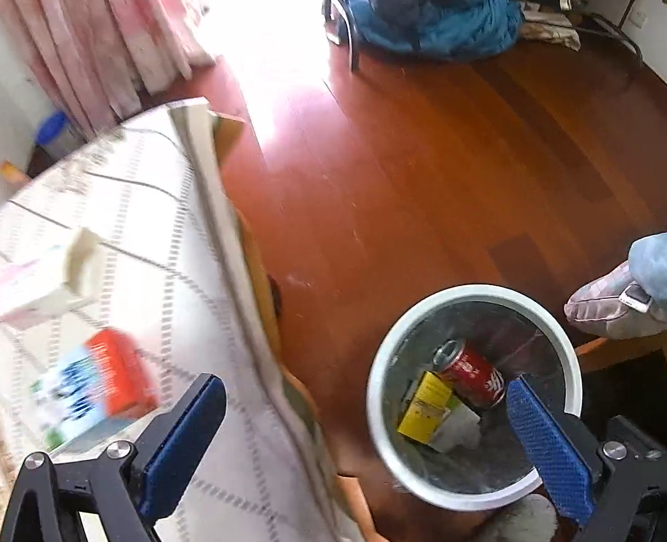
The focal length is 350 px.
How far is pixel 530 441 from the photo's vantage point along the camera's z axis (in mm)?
81

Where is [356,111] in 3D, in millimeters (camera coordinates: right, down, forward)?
(54, -428, 860)

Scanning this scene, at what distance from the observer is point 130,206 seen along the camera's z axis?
24.1 centimetres

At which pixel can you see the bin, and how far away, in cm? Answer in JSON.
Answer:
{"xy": [378, 383], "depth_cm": 33.5}

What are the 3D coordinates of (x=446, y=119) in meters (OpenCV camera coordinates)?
(0.294, -0.409, 0.832)

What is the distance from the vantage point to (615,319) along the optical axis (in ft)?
1.017

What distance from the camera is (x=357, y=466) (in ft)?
1.754

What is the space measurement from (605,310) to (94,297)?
0.526m

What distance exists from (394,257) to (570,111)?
81.8 cm

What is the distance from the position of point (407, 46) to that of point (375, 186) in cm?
49.2

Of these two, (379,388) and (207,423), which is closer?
(207,423)

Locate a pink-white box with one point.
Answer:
[44, 281]

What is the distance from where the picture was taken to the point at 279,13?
1183mm

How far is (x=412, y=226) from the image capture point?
0.708m

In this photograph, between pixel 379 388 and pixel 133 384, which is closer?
pixel 133 384

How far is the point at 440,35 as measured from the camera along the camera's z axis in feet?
2.668

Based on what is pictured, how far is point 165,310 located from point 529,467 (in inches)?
15.21

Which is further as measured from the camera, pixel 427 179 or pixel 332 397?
pixel 427 179

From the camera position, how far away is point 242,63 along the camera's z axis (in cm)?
102.1

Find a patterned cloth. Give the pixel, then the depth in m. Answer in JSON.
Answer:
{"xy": [203, 513], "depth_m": 0.153}

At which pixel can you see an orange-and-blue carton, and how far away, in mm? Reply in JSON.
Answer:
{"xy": [96, 394], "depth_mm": 153}
